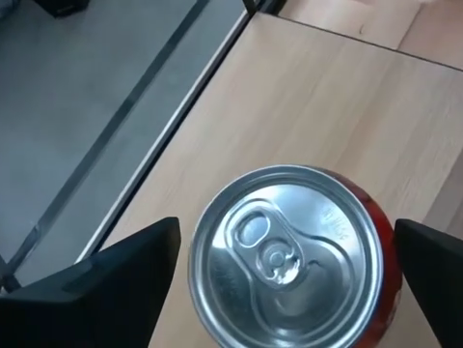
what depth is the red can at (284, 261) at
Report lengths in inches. 3.2 in
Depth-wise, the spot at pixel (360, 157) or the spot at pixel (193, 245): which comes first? the spot at pixel (193, 245)
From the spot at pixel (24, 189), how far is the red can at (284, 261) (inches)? 76.5 in
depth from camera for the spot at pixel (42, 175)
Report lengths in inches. 66.2 in
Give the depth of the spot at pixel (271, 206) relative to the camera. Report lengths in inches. 3.5 in
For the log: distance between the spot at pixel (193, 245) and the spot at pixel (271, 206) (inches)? 1.1 in
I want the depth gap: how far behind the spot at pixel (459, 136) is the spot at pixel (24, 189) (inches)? 59.7 in
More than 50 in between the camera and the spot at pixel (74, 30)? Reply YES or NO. YES
